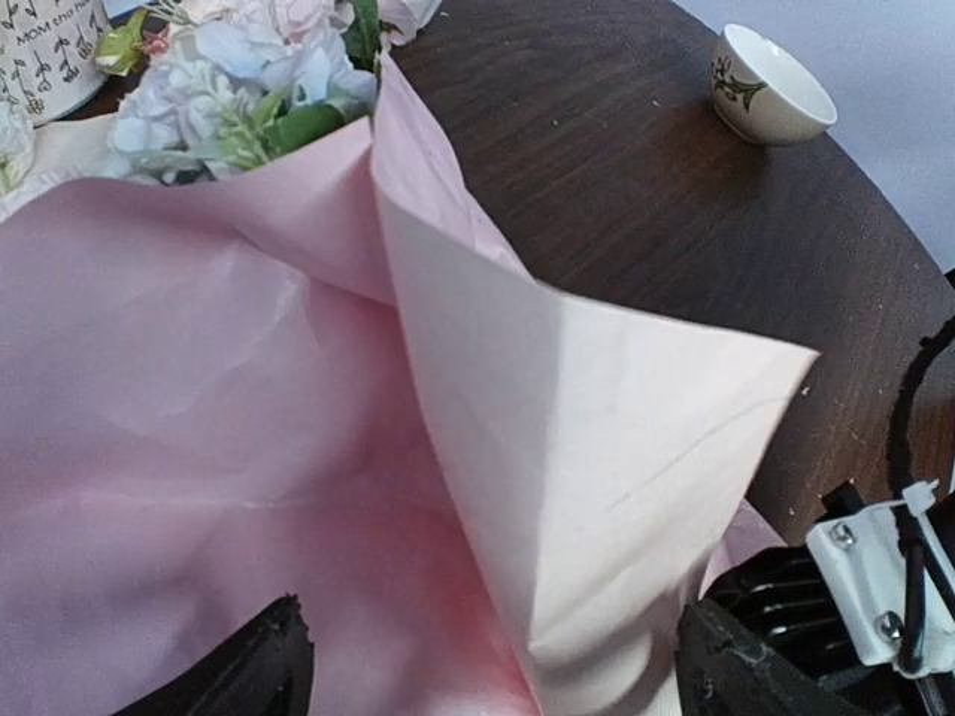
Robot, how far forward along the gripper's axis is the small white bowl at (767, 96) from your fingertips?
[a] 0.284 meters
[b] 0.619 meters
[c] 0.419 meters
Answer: a
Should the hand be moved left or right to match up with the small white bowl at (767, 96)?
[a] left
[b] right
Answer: b
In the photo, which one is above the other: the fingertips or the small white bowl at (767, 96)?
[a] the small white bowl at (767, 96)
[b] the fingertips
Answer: a
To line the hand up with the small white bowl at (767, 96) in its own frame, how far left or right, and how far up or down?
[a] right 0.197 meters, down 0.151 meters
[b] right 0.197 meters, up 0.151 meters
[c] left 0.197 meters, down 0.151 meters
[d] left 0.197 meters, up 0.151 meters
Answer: b
